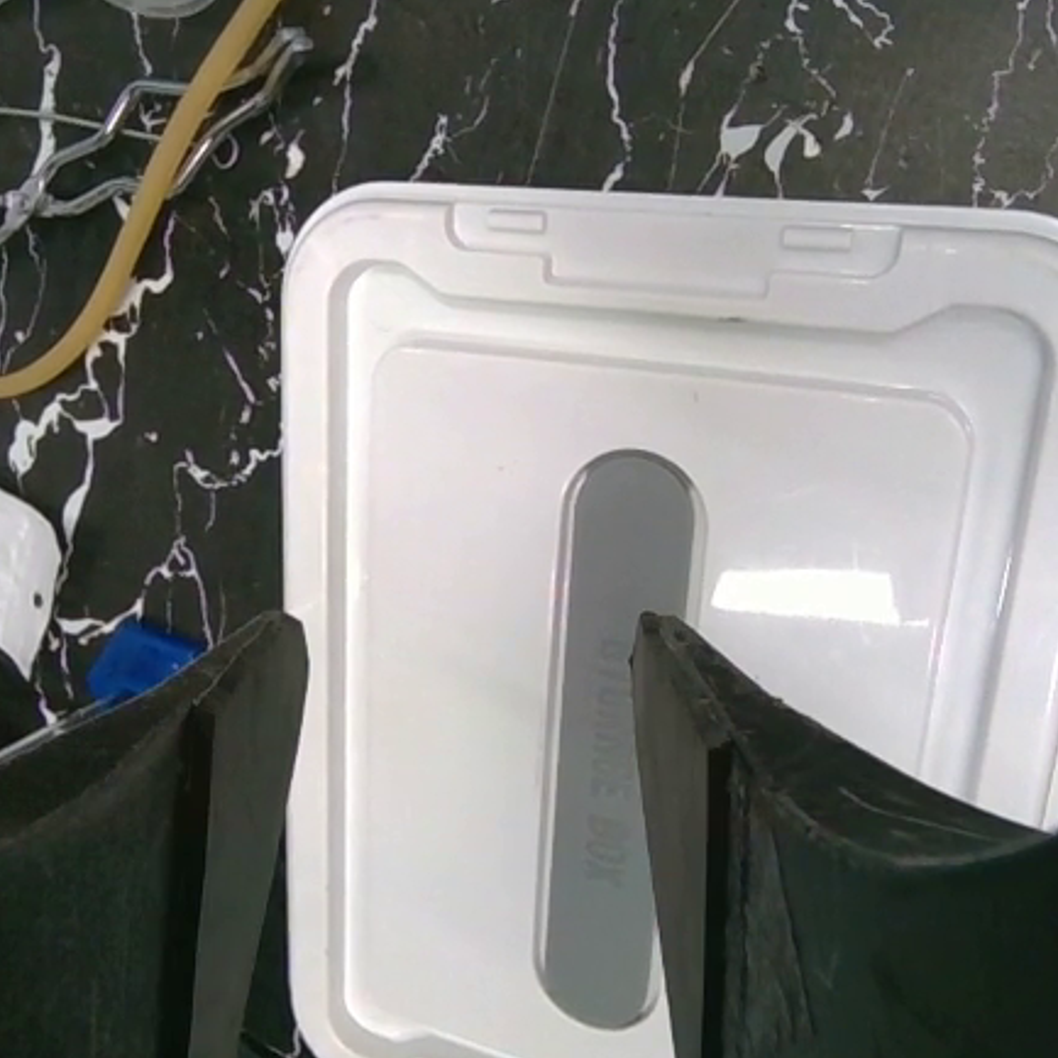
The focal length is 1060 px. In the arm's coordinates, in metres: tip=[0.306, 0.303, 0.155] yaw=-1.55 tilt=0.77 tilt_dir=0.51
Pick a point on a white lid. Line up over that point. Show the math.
White lid: at (763, 416)
Going straight down, the gripper lands at: (689, 484)
Error right in the image ≈ 0.017 m
Error up in the image ≈ 0.018 m
Image right, in the arm's axes = (cos(yaw), sin(yaw)) = (cos(-1.55), sin(-1.55)) = (0.021, -1.000)
Image up, in the arm's axes = (-sin(yaw), cos(yaw)) = (1.000, 0.021)
Move = error right * image right + error up * image up = 0.017 * (0.021, -1.000) + 0.018 * (1.000, 0.021) = (0.018, -0.017) m
New position = tip + move = (0.306, 0.303) + (0.018, -0.017) = (0.324, 0.286) m
Distance to move = sqrt(0.018^2 + (-0.017)^2) = 0.025 m
Already lined up (within 0.02 m)? 0.025 >= 0.02, so no
